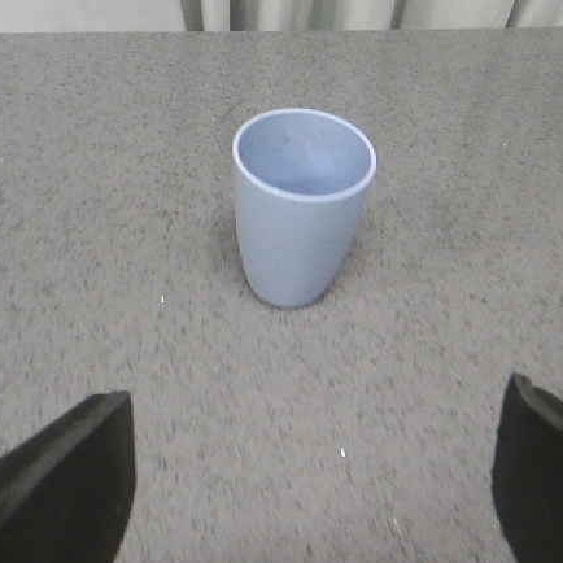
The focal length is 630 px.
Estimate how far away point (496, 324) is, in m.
0.42
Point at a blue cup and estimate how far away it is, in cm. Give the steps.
Position in the image: (306, 165)
Edge pixels: (304, 109), (304, 305)
Apparent size = 305 - 109 = 196 px
Physical size ≈ 12.0 cm
Distance from the camera = focal length · physical size / apparent size = 630 · 12.0 / 196 = 38.6 cm
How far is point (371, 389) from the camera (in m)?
0.38
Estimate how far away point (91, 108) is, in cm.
51.5
